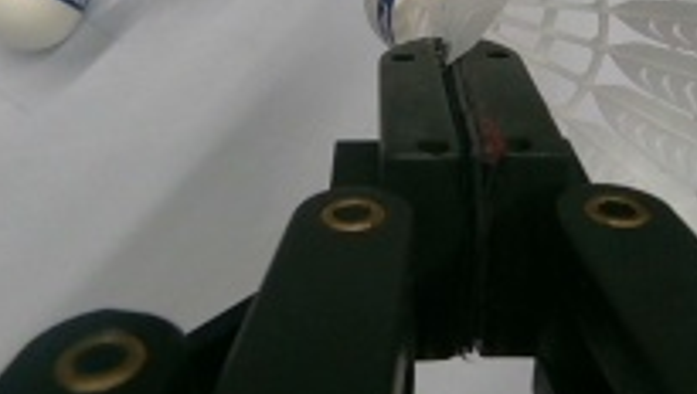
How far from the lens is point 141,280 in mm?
197

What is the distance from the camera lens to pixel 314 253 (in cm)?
7.5

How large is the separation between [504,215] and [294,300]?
3.1cm

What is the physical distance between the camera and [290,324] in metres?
0.065

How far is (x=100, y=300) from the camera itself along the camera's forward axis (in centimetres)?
19.5

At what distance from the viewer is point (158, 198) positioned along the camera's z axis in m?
0.202

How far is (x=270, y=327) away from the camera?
6.5 centimetres

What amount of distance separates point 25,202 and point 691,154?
0.163m

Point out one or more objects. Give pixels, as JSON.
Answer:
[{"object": "white shuttlecock", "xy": [610, 22]}]

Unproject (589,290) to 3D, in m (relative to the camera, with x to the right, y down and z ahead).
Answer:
(0.023, 0.009, 0.070)

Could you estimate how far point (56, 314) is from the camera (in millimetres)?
193

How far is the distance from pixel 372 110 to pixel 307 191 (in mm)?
30

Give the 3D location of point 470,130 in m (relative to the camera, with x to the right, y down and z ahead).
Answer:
(0.016, -0.009, 0.095)

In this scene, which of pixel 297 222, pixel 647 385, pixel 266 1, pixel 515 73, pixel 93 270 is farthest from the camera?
pixel 266 1

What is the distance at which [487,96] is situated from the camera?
101 millimetres

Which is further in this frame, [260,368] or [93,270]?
[93,270]

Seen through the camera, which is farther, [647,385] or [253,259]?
[253,259]

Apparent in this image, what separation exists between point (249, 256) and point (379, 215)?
12.4 centimetres
